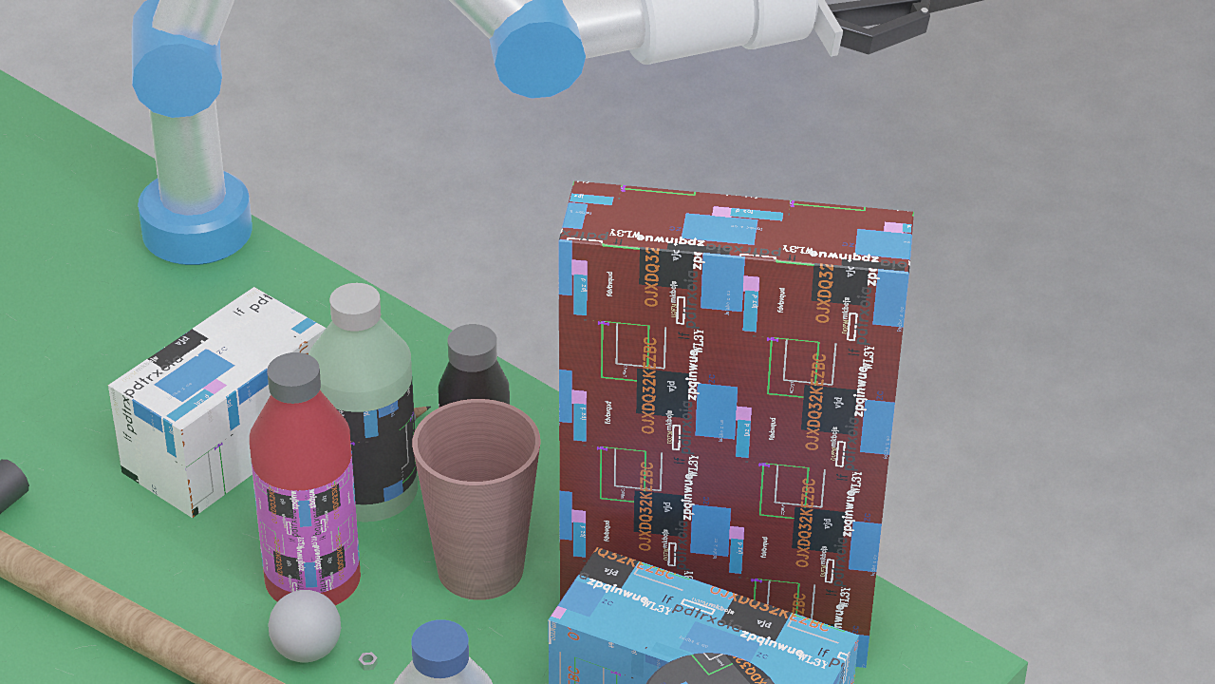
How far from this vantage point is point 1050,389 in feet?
9.164

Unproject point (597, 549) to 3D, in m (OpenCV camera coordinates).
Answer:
(-0.006, 0.118, 1.448)

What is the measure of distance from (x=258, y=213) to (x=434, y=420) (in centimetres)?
155.2

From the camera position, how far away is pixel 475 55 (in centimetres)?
328.7

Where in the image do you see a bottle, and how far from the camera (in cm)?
(370, 399), 153.5 cm

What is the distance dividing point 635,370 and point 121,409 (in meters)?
0.381

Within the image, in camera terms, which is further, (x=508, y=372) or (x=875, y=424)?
(x=508, y=372)

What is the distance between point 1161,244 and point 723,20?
1.439 metres

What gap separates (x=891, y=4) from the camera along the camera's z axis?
67.29 inches

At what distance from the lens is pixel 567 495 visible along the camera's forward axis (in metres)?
1.451

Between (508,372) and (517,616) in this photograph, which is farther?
(508,372)

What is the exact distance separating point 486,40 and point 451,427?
1840 millimetres

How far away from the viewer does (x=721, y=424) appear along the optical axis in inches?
55.09

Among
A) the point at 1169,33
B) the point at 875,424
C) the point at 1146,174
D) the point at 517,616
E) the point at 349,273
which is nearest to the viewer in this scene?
the point at 875,424

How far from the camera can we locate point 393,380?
1537 mm

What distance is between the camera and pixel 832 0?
3.396m

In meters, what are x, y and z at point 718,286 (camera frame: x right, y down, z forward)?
(0.058, -0.029, 1.338)

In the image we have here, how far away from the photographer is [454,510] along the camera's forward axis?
149.1 cm
